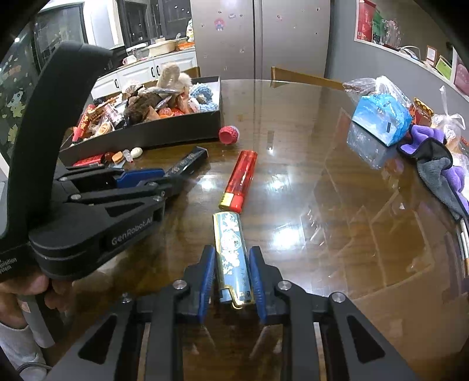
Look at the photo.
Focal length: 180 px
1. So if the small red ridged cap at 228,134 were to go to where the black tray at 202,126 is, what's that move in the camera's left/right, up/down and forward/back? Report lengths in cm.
Left by 3.4 centimeters, up by 1.5 centimeters, forward by 0.8 centimeters
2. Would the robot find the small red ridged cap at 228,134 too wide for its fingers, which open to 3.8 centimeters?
Nope
